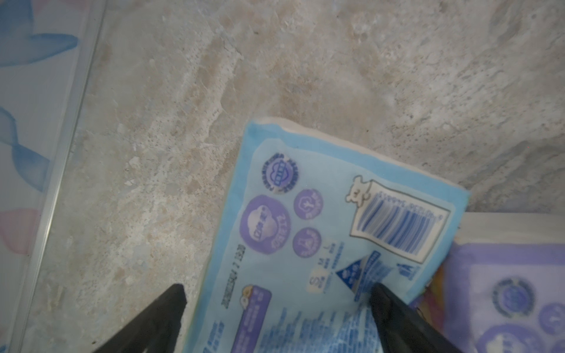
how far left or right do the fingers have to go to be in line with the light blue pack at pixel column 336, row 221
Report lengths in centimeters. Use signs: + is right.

+2.2

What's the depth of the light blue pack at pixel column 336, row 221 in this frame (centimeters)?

7.7

